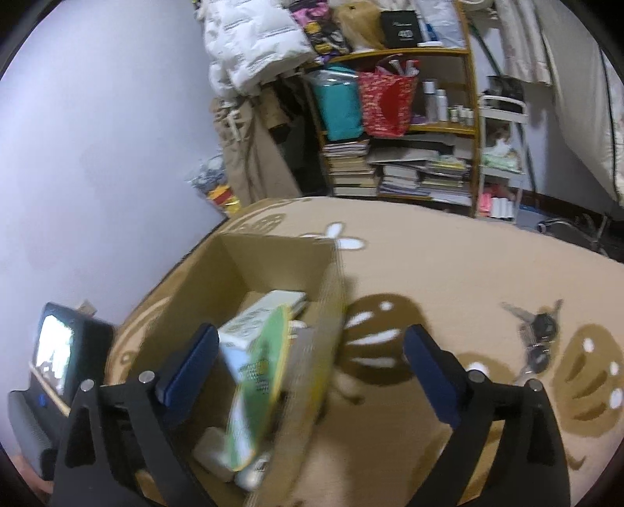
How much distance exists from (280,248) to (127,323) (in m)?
0.40

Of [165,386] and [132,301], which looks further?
[132,301]

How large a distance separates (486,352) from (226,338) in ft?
0.87

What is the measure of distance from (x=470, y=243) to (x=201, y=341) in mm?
355

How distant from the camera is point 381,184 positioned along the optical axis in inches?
40.02

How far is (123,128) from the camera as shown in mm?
719

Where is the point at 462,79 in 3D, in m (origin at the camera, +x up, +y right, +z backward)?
(0.769, 0.649, -0.653)

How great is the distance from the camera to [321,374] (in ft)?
0.61

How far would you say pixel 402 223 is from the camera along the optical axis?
36.7cm

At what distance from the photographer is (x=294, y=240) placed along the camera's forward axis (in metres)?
0.22

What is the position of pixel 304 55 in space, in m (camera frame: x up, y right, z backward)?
(0.634, -0.018, -0.549)

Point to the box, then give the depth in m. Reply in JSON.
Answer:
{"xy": [272, 257], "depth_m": 0.251}

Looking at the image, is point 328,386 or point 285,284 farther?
point 285,284

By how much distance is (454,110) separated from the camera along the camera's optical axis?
688 mm

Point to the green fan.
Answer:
[257,386]

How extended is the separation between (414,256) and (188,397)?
1.014 feet

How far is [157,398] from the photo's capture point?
6.0 cm

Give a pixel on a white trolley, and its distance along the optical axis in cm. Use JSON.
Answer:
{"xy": [503, 155], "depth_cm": 62.8}

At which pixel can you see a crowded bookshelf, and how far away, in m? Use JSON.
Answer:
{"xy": [394, 128], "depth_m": 0.732}

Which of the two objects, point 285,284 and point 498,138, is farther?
point 498,138

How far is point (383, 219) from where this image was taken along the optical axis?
387 millimetres
